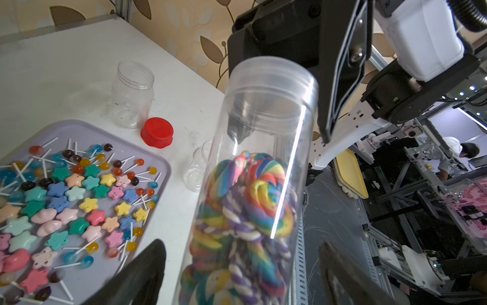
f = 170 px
Could you tell me how long the jar at (132, 93) is in the real world? -> 0.136 metres
